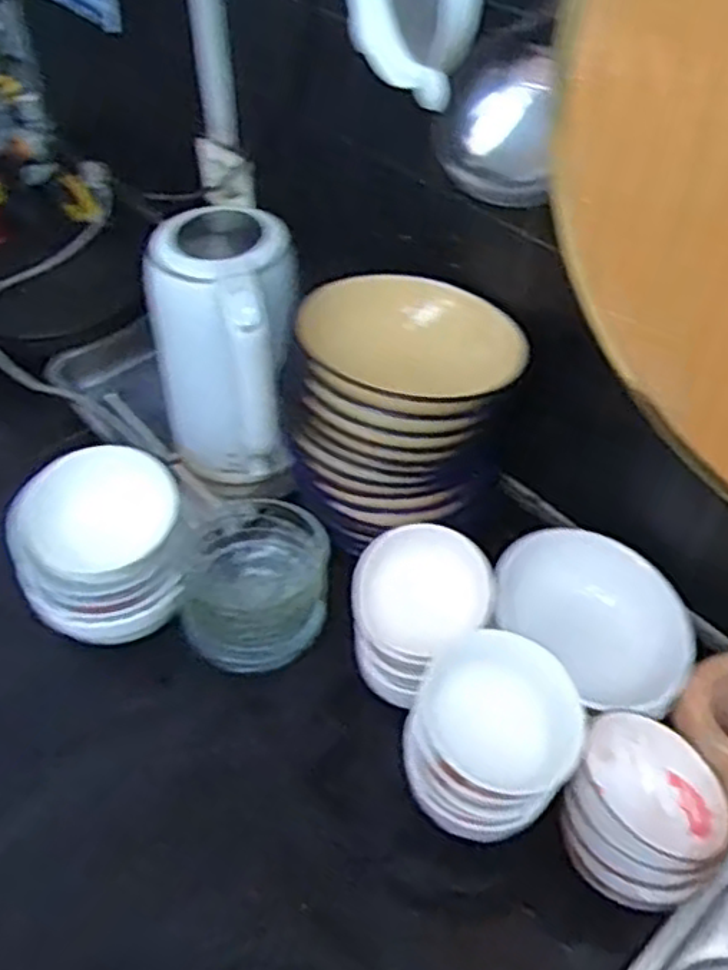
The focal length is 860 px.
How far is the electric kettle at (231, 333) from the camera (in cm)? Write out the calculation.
Endpoints: (231, 204), (231, 493)
Actual size ≈ 29.7 cm
Size in pixels = 493 - 204 = 289 px
Depth = focal length * actual size / size in pixels = 860 * 29.7 / 289 = 88.4 cm
